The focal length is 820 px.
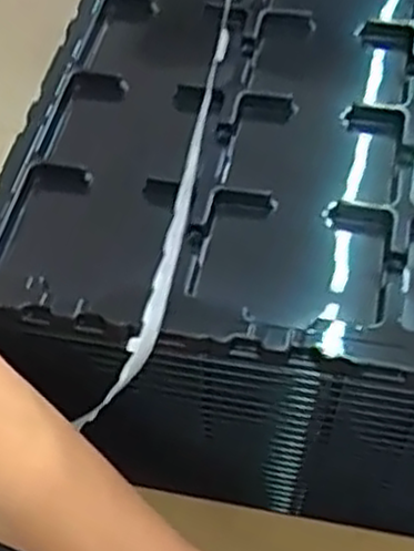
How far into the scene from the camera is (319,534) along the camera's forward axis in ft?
1.675

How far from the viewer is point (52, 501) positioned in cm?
37.2

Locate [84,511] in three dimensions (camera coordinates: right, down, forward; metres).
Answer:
(-0.058, 0.112, 0.377)

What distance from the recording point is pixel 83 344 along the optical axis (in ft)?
1.327

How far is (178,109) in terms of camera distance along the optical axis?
0.535 meters

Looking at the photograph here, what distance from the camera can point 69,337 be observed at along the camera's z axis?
41.0 cm

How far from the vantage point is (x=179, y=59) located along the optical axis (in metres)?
0.558

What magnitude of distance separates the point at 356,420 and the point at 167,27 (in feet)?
1.013

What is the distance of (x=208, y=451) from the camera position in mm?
477

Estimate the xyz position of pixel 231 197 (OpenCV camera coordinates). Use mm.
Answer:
(13, -41, 461)

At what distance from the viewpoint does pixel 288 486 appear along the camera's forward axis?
0.489 m

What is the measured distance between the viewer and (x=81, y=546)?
14.69 inches

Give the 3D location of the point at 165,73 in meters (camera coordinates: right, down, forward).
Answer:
(-0.026, -0.122, 0.534)

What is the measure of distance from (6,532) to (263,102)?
296mm
